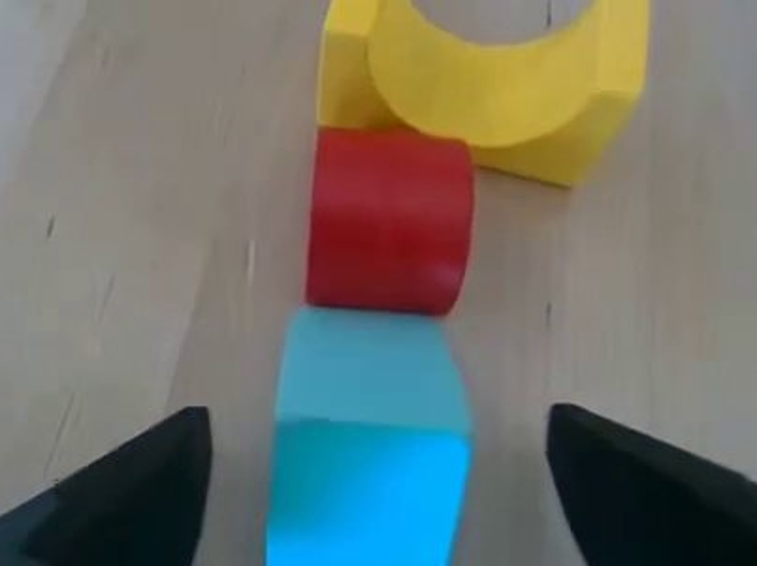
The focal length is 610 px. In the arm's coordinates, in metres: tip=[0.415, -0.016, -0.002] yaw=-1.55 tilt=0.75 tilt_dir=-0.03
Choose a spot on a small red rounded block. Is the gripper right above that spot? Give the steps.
Small red rounded block: pixel (386, 220)
Spot straight below the gripper: (385, 436)
Gap right in the image ≈ -0.001 m
Gap up in the image ≈ 0.034 m
Image right, in the arm's axes = (cos(yaw), sin(yaw)) = (cos(-1.55), sin(-1.55)) = (0.021, -1.000)
Image up, in the arm's axes = (-sin(yaw), cos(yaw)) = (1.000, 0.021)
Move = gap right × image right + gap up × image up = -0.001 × (0.021, -1.000) + 0.034 × (1.000, 0.021) = (0.034, 0.002) m
New position = tip + move = (0.415, -0.016) + (0.034, 0.002) = (0.449, -0.014) m
Distance to move = √(0.034² + 0.002²) = 0.034 m
Lined up (within 0.02 m)? 0.034 ≥ 0.02, so no
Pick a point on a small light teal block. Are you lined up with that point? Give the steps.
Small light teal block: pixel (364, 493)
Spot straight below the gripper: (385, 436)
Gap right in the image ≈ -0.006 m
Gap up in the image ≈ -0.013 m
Image right, in the arm's axes = (cos(yaw), sin(yaw)) = (cos(-1.55), sin(-1.55)) = (0.021, -1.000)
Image up, in the arm's axes = (-sin(yaw), cos(yaw)) = (1.000, 0.021)
Move = gap right × image right + gap up × image up = -0.006 × (0.021, -1.000) + (-0.013) × (1.000, 0.021) = (-0.013, 0.006) m
New position = tip + move = (0.415, -0.016) + (-0.013, 0.006) = (0.402, -0.010) m
Distance to move = √((-0.013)² + 0.006²) = 0.014 m
Lined up (within 0.02 m)? 0.014 < 0.02, so yes
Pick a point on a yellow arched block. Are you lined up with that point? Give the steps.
Yellow arched block: pixel (490, 76)
Spot straight below the gripper: (385, 436)
Gap right in the image ≈ 0.025 m
Gap up in the image ≈ 0.079 m
Image right, in the arm's axes = (cos(yaw), sin(yaw)) = (cos(-1.55), sin(-1.55)) = (0.021, -1.000)
Image up, in the arm's axes = (-sin(yaw), cos(yaw)) = (1.000, 0.021)
Move = gap right × image right + gap up × image up = 0.025 × (0.021, -1.000) + 0.079 × (1.000, 0.021) = (0.080, -0.023) m
New position = tip + move = (0.415, -0.016) + (0.080, -0.023) = (0.495, -0.039) m
Distance to move = √(0.080² + (-0.023)²) = 0.083 m
Lined up (within 0.02 m)? 0.083 ≥ 0.02, so no
